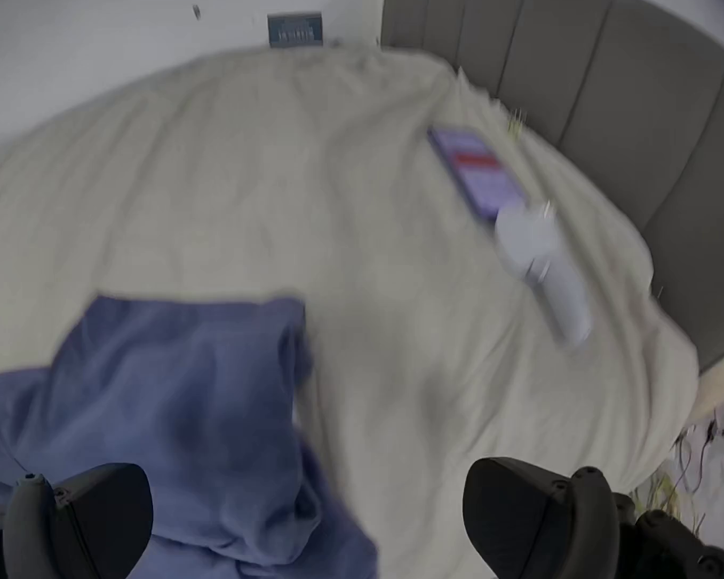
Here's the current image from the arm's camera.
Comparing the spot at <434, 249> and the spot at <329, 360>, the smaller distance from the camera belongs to the spot at <329, 360>.
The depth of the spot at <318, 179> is 11.5 inches.
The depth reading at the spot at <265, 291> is 8.5 inches.
